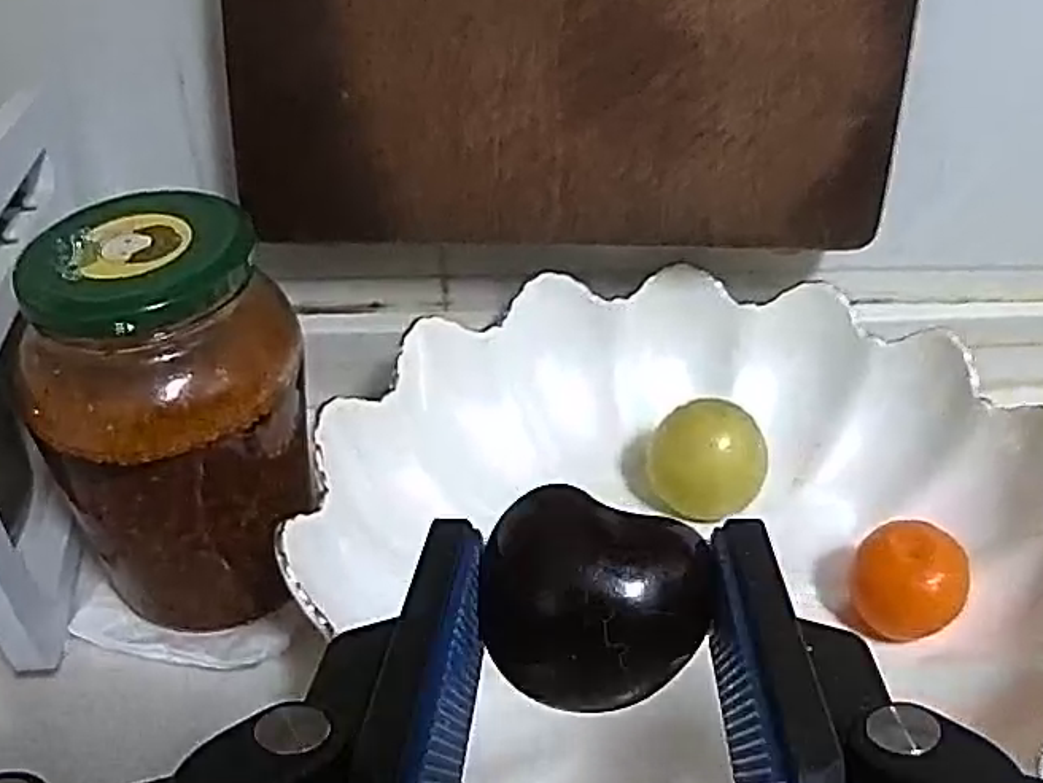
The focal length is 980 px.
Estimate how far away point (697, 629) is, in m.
0.113
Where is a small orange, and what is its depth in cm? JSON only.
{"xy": [907, 580], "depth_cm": 32.1}
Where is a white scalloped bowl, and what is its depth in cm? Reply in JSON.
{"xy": [1018, 471], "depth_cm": 35.3}
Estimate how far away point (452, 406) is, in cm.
38.3
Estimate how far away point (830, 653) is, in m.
0.092
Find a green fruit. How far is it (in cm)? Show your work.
Pixel: (705, 454)
Edges: (639, 460), (768, 460)
Size in the image = 768 - 639 = 129 px
Actual size ≈ 5.1 cm
Distance from the camera = focal length · actual size / size in the image = 980 · 5.1 / 129 = 38.7 cm
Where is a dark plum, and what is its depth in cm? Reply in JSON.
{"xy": [597, 613], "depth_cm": 10.9}
